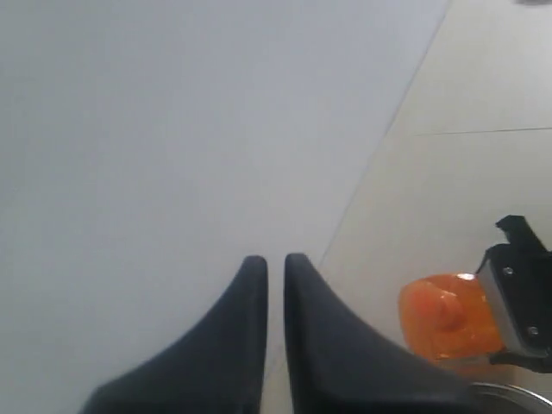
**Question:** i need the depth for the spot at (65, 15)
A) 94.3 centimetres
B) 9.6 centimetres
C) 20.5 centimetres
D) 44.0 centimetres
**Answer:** D

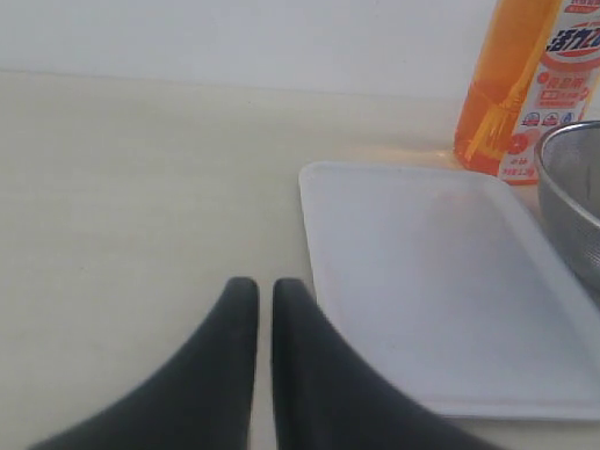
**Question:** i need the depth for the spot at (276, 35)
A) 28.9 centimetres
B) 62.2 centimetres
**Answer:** B

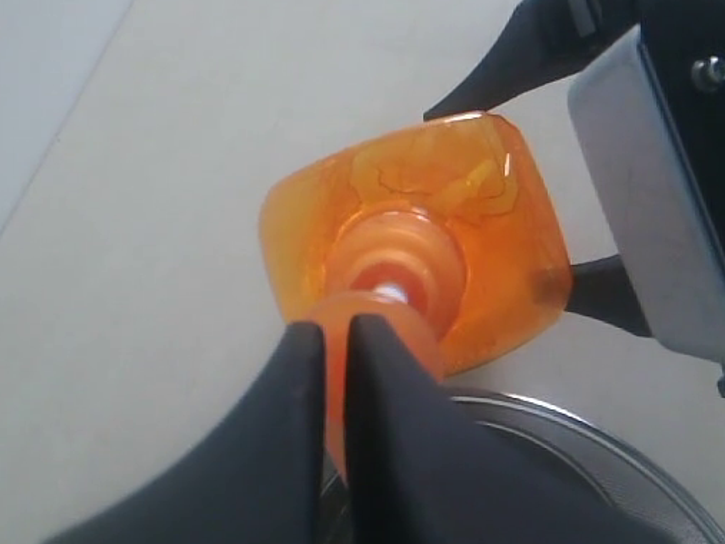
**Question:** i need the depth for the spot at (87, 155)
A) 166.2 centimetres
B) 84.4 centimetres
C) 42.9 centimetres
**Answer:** C

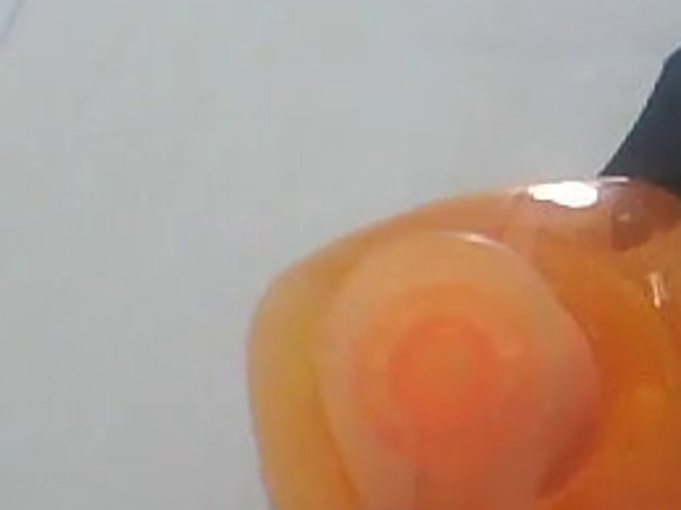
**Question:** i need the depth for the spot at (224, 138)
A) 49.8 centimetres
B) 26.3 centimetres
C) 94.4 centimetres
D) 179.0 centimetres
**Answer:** A

